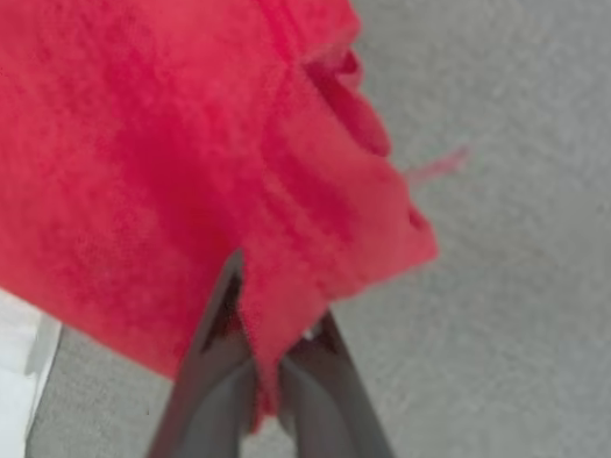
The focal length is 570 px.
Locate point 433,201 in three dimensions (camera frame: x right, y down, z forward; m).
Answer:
(0.043, -0.010, 0.199)

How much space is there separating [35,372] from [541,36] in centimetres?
20.8

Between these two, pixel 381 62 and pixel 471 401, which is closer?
pixel 381 62

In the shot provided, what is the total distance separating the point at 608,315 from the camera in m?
0.22

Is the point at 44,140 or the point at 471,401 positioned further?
the point at 471,401

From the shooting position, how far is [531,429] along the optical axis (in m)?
0.23

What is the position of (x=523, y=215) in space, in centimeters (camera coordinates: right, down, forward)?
(7.5, -0.5, 20.6)

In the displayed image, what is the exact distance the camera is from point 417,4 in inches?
7.19

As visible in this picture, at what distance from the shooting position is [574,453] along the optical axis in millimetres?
236

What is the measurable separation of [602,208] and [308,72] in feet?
0.39

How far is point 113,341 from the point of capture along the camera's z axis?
0.19 meters

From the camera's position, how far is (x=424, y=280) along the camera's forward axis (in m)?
0.20

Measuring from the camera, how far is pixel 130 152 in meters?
0.18

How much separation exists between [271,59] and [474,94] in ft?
0.23

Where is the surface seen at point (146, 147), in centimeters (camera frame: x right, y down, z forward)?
(-5.0, -2.6, 17.5)

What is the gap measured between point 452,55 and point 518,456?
0.16m

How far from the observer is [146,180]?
0.583ft

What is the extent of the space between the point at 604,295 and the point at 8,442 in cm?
22.7

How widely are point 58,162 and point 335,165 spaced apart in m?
0.09

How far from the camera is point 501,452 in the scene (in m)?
0.23
